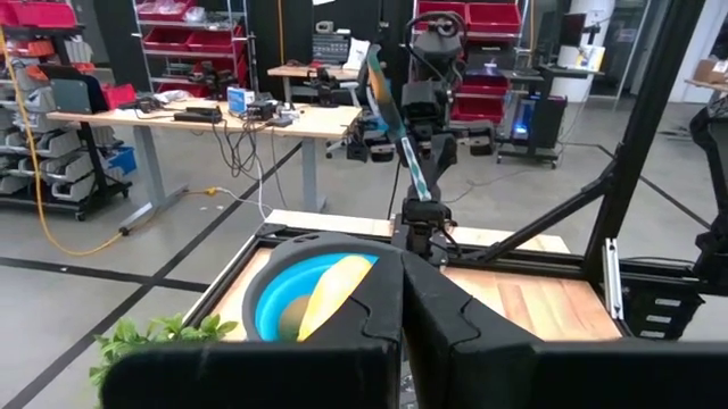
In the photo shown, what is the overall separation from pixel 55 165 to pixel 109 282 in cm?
108.2

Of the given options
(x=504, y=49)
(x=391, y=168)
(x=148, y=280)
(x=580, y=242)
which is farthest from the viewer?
(x=504, y=49)

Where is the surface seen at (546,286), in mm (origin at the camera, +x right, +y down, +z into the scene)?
(371, 164, 758)

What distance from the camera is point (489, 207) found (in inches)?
119.09

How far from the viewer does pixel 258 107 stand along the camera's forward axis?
7.214ft

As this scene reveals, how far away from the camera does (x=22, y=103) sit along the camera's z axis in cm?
220.6

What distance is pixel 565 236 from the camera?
102.33 inches

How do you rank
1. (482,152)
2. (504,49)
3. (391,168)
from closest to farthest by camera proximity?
(482,152)
(391,168)
(504,49)

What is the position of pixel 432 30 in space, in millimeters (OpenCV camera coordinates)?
(95, -257, 529)

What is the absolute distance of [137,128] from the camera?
8.542 ft

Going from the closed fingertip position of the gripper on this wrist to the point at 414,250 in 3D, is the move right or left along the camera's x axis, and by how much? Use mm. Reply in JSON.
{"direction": "right", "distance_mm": 94}

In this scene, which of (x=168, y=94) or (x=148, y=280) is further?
(x=168, y=94)

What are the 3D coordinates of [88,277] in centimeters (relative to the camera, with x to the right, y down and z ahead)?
(-160.7, 40.3, 209.8)

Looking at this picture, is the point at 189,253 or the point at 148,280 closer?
the point at 148,280

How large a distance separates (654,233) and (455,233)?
8.640ft

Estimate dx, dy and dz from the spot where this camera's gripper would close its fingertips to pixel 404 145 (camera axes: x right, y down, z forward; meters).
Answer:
(0.042, -0.106, 0.407)

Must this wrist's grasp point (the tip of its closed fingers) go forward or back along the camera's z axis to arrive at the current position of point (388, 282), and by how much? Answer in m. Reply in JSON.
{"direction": "back", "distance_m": 0.027}

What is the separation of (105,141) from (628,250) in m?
3.983

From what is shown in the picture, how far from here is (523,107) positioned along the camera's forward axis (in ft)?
13.336

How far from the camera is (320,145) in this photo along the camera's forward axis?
4034 millimetres

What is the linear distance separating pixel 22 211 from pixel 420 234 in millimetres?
3308

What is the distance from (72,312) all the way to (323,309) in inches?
84.79

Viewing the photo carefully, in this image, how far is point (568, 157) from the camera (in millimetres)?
4238

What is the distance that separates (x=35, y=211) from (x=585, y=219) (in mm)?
4177

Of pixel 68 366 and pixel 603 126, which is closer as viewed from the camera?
pixel 68 366

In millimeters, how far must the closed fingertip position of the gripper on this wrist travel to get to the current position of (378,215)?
2765

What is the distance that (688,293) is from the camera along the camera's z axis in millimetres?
749
